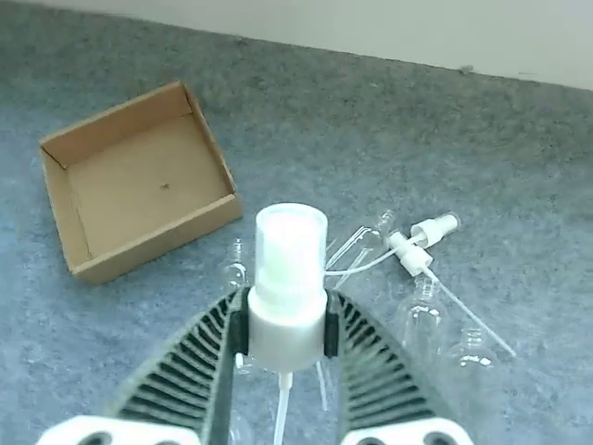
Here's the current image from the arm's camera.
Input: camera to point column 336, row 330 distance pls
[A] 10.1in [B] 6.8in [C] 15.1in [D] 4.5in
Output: D
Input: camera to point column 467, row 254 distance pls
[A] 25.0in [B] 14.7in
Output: B
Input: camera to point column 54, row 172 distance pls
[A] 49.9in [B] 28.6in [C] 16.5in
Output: C
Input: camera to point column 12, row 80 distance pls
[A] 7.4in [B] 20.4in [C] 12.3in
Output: B
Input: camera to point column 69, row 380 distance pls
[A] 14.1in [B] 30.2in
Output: A
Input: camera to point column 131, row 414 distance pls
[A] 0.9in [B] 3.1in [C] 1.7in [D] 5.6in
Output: B
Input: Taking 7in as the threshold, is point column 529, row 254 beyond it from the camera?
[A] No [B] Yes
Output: B
